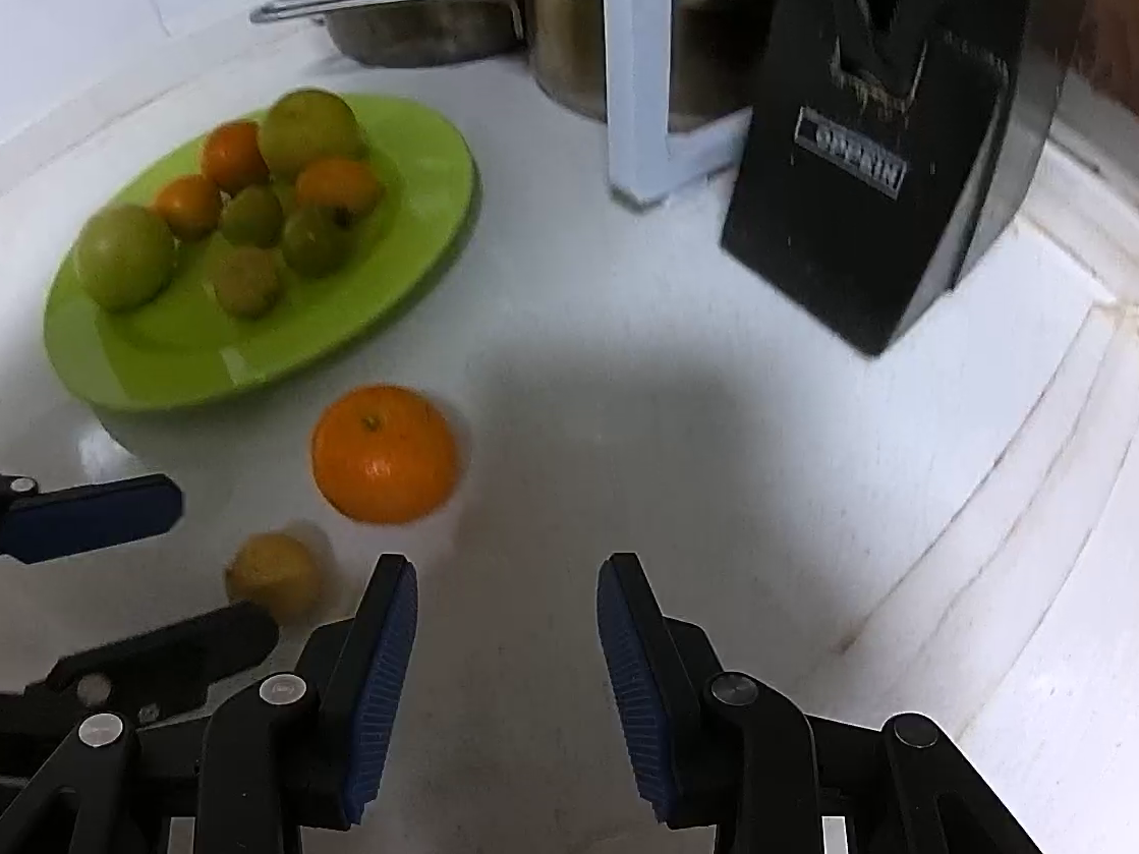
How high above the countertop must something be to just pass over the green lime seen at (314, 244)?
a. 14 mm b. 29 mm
b.

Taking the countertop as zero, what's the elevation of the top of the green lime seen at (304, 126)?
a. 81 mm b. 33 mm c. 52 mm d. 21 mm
c.

